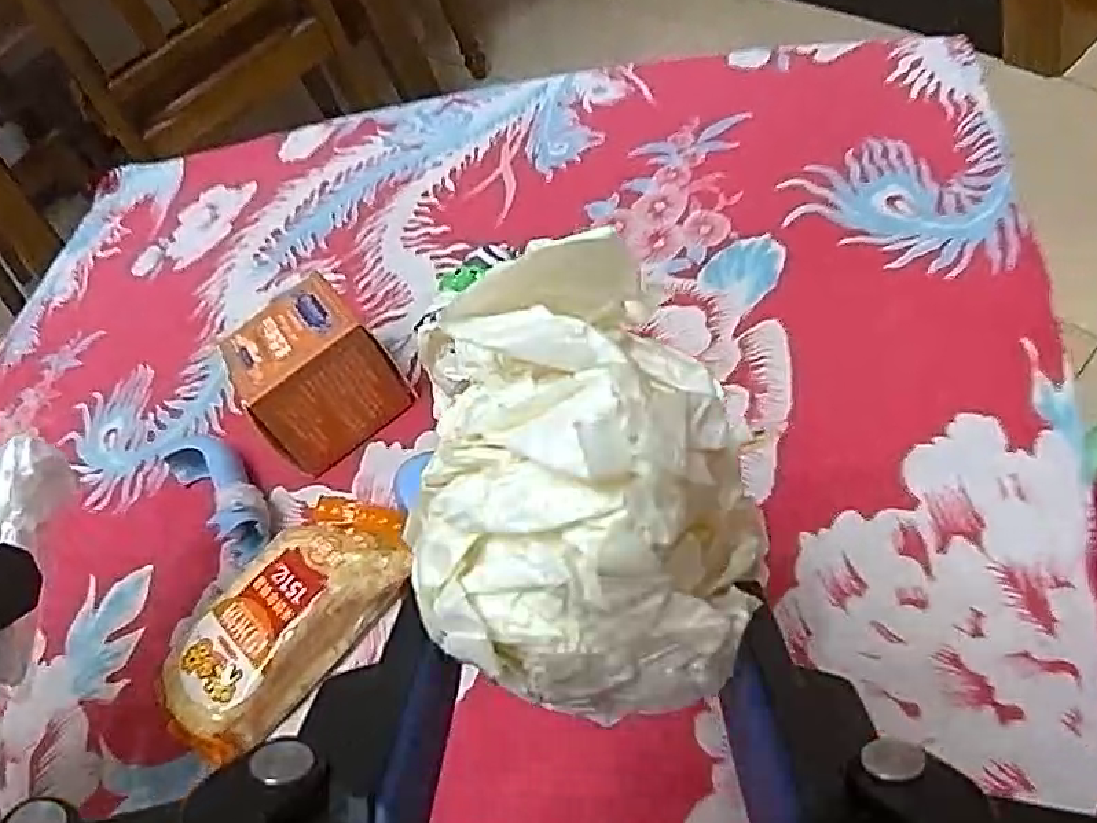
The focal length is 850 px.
the blue scrap is the destination; in depth from the camera, the crumpled cream paper ball goes farther
Going from the blue scrap at (226, 493) to the orange box at (318, 382) in camera left/right, up/down and forward/back terms: 3.6 cm to the right, 3.9 cm up and 0.1 cm back.
The side of the image the orange box at (318, 382) must move toward to reach the crumpled cream paper ball is the right.
Answer: to be horizontally centred in the photo, the snack packet moves right.
